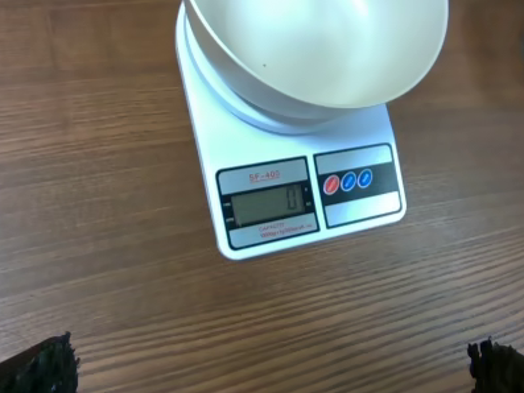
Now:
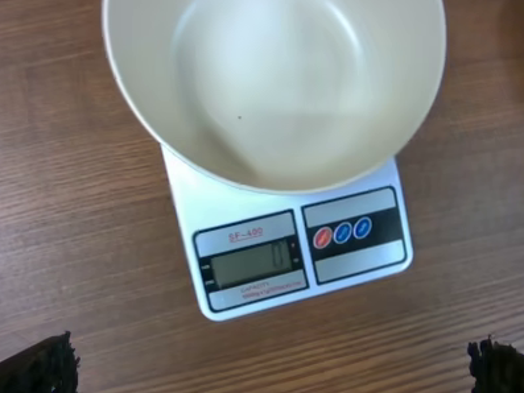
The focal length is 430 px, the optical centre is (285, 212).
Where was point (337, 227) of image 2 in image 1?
[343, 176]
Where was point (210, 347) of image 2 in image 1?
[224, 290]
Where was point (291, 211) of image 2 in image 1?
[304, 158]
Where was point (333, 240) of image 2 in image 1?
[340, 188]
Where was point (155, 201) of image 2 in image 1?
[173, 145]
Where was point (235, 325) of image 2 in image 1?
[248, 267]
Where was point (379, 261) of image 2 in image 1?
[379, 210]
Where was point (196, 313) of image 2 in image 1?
[211, 254]
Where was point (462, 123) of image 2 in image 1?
[437, 102]
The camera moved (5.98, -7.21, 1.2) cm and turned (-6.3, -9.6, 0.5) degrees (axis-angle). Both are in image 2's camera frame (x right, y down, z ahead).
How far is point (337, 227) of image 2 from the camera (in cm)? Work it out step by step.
Same point in image 1: (343, 176)
Lens distortion: small
Without the rotation = (343, 176) rotated by (6.3, 9.6, -0.5) degrees = (420, 124)
Parallax in y = 124 - 227 = -103 px
Pixels from centre = 124 - 212 = -88 px
Depth = (focal length * move down - pixels from centre * move ahead) / parallax = (430 * (-7.21) - (-88) * 1.2) / (-103) = (-3100.3 - (-105.6)) / (-103) = -2994.7 / (-103) = 29.1 cm
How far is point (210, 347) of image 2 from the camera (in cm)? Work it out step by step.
Same point in image 1: (224, 290)
Lens distortion: small
Without the rotation = (224, 290) rotated by (6.3, 9.6, -0.5) degrees = (297, 242)
Parallax in y = 242 - 347 = -105 px
Pixels from centre = 242 - 212 = 30 px
Depth = (focal length * move down - pixels from centre * move ahead) / parallax = (430 * (-7.21) - 30 * 1.2) / (-105) = (-3100.3 - 36) / (-105) = -3136.3 / (-105) = 29.9 cm
